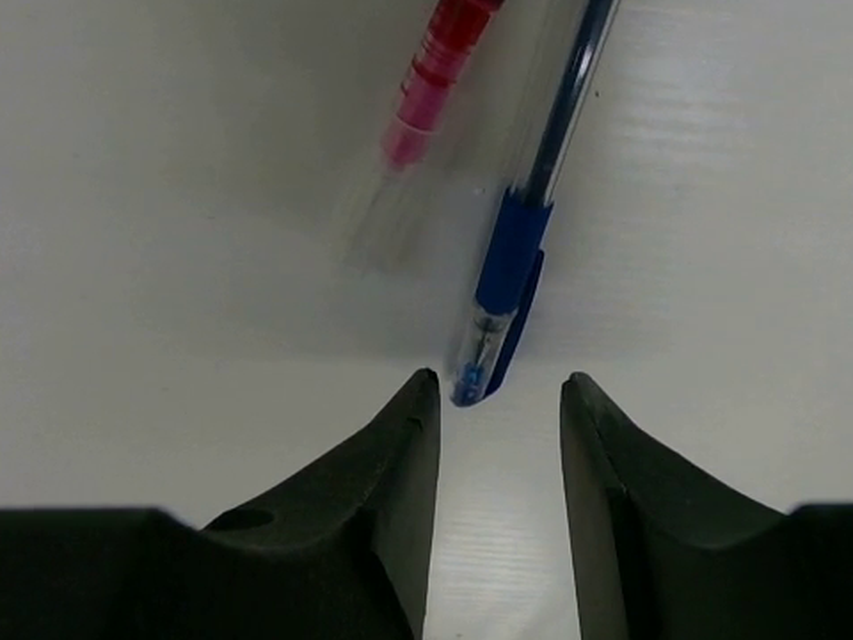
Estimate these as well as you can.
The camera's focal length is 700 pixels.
How far to the side of the end effector does the red pen near 466,16 lie? Use a full sentence.
Laterally, the red pen near 466,16 lies away from the gripper tips by 0.4cm left.

how much to nudge the hand left or right for the blue pen near 544,203
Use a full sentence.
In the left-right direction, the blue pen near 544,203 is displaced from the claw by 1.0cm right.

How far past the fingertips, in the pointing direction, is the red pen near 466,16? Use a full sentence.
Only counting the approach direction, the red pen near 466,16 is forward of the fingertip plane by 2.5cm.

